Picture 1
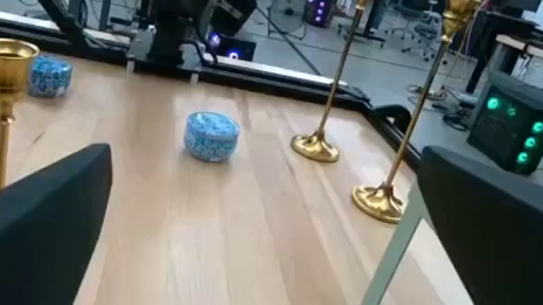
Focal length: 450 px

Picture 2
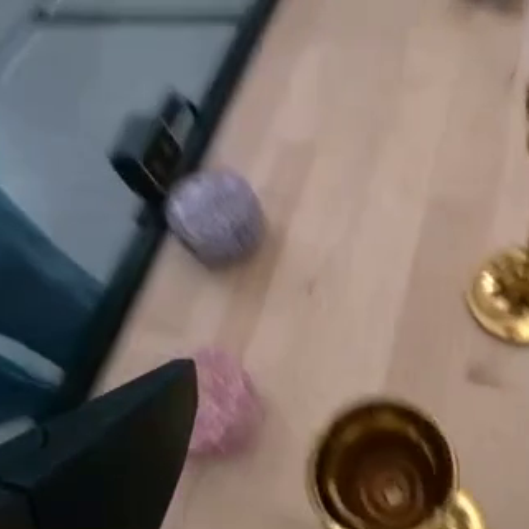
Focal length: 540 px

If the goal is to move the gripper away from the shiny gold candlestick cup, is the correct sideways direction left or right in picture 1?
right
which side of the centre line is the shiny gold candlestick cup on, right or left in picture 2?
right
